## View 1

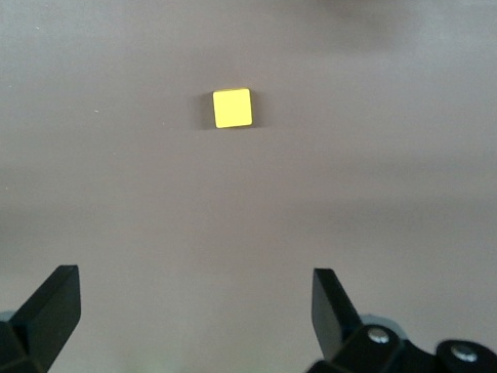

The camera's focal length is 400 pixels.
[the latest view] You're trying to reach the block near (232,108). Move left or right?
Right.
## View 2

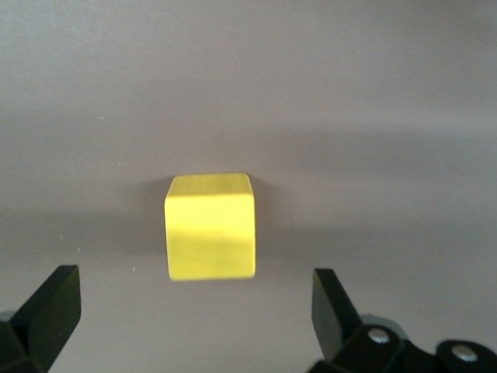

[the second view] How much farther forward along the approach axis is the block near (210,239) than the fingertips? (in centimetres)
5.5 cm.
